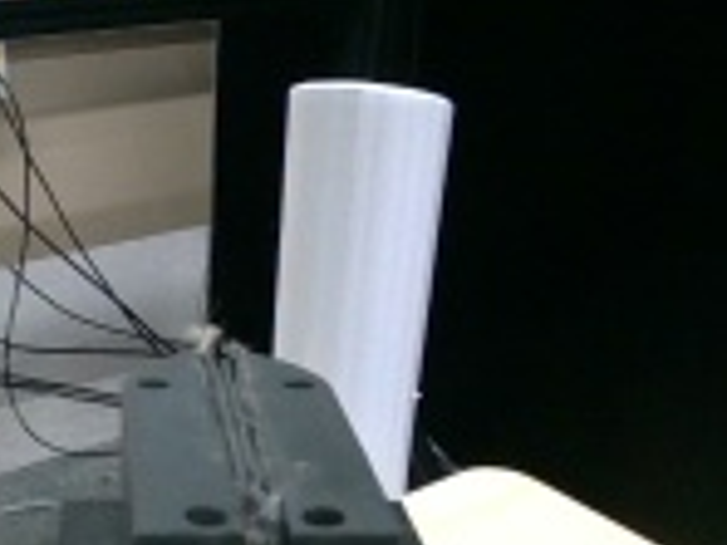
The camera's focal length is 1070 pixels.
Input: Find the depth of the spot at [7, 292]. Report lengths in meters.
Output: 2.087 m
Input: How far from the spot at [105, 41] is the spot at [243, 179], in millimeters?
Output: 428 mm
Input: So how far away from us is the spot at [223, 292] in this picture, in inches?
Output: 55.1 in
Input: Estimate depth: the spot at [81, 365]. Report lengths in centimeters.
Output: 199.5 cm
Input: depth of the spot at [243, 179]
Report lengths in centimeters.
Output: 134.5 cm
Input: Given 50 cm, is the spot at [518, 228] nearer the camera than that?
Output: no
